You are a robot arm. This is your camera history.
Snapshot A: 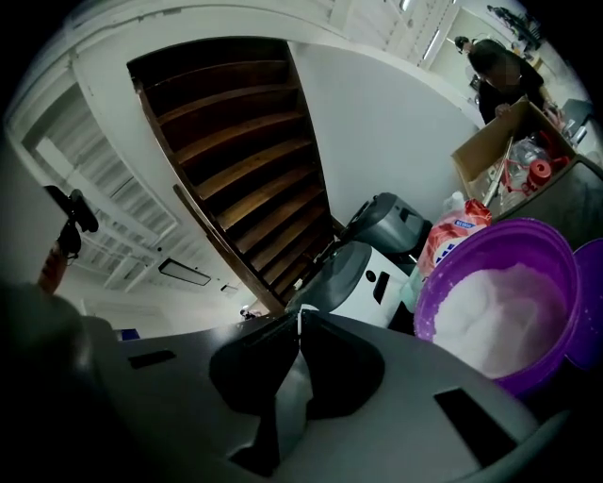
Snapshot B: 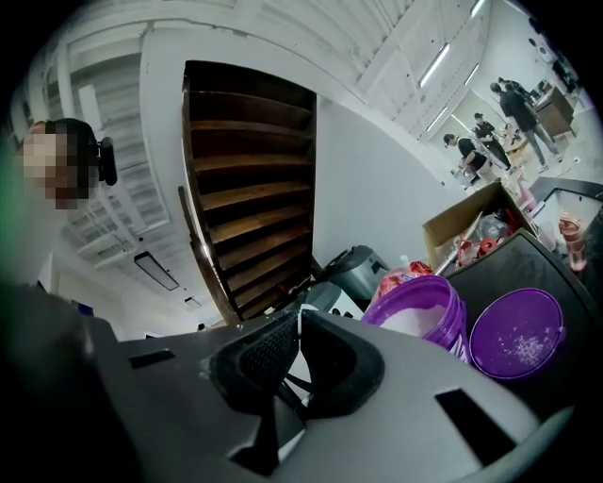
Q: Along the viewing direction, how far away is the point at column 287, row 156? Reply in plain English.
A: The point at column 287, row 156 is at a depth of 1.31 m.
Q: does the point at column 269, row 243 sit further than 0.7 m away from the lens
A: yes
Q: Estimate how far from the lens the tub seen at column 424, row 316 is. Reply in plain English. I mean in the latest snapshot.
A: The tub seen at column 424, row 316 lies at roughly 0.19 m from the camera.
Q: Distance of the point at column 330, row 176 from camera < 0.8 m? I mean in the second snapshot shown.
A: no
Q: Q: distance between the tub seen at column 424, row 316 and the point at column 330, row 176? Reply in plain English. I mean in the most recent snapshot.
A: Taking depth into account, the tub seen at column 424, row 316 and the point at column 330, row 176 are 1.51 m apart.
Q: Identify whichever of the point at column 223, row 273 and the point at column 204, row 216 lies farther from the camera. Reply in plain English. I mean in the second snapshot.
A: Ranking the point at column 223, row 273 and the point at column 204, row 216 by depth, the farther comes out as the point at column 223, row 273.
